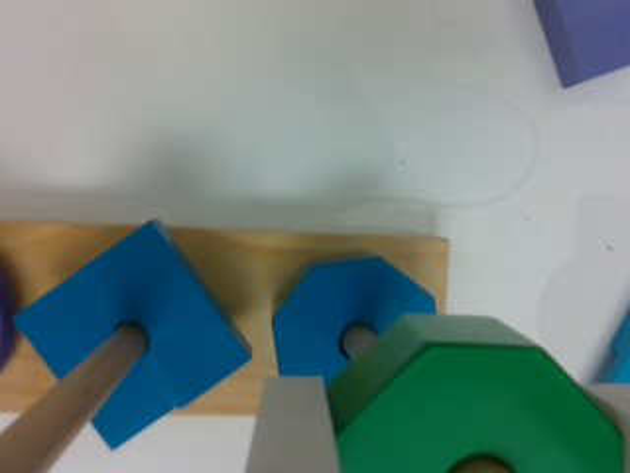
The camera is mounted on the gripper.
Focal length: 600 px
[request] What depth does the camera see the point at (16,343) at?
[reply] It's roughly 27.4 centimetres from the lens.
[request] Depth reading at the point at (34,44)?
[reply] It's roughly 28.7 centimetres from the lens.
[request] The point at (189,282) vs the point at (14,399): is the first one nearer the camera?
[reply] yes
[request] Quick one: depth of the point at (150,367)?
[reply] Depth: 24.3 centimetres.
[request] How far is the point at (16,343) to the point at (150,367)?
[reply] It comes to 7.6 centimetres.
